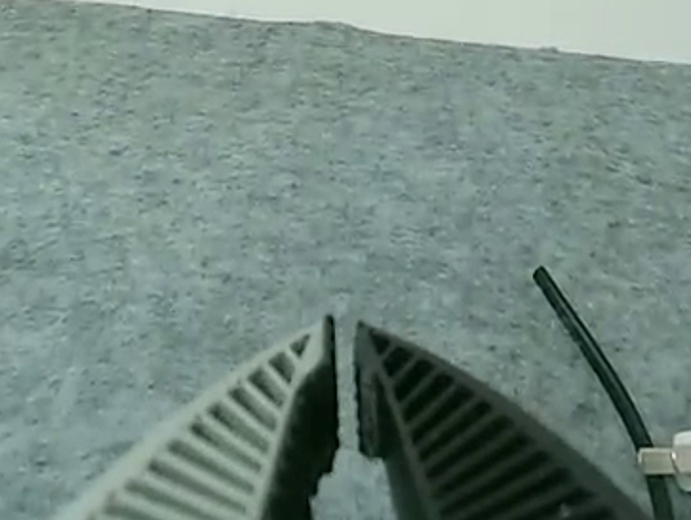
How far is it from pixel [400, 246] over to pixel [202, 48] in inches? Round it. 7
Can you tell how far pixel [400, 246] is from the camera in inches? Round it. 12
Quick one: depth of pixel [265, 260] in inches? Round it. 11
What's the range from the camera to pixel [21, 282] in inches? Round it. 11
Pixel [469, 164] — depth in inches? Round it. 13
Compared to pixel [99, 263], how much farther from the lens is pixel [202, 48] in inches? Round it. 5
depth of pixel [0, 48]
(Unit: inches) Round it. 16
